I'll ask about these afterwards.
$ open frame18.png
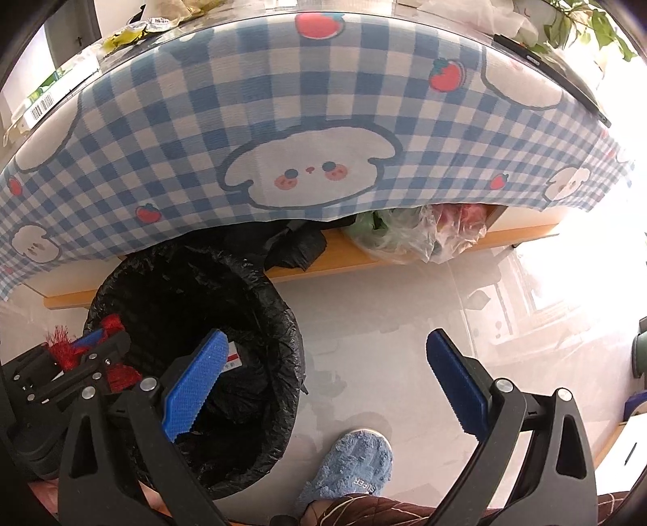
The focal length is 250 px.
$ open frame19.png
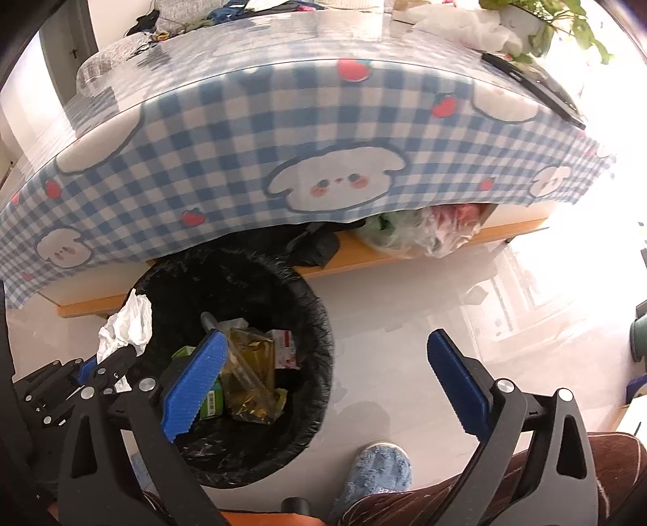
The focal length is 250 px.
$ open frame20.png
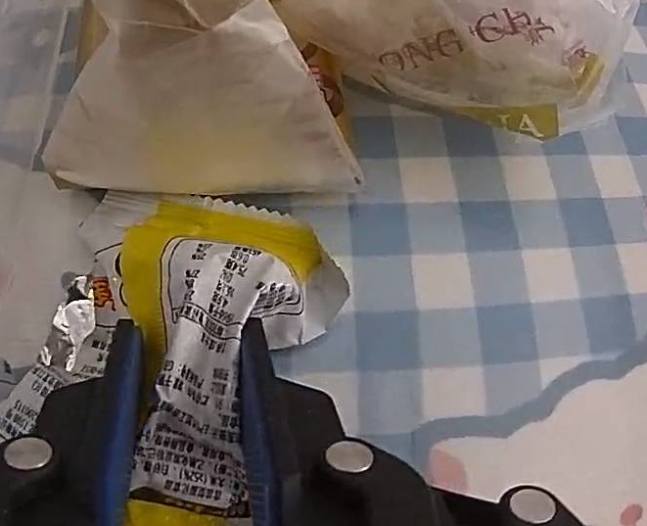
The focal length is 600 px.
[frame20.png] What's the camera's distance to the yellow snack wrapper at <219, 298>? 120 mm
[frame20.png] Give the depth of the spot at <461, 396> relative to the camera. 136 mm
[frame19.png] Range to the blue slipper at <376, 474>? 318 mm
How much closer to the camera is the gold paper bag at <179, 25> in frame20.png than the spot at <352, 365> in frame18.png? 338 mm
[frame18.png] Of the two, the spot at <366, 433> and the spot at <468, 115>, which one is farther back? The spot at <366, 433>
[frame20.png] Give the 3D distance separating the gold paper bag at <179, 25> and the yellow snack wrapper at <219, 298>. 54 mm
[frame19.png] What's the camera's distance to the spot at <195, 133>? 135 mm
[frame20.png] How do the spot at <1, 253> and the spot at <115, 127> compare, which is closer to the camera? The spot at <115, 127>
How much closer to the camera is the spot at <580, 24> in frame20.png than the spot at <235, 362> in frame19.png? 209 mm
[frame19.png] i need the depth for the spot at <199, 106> 119 mm
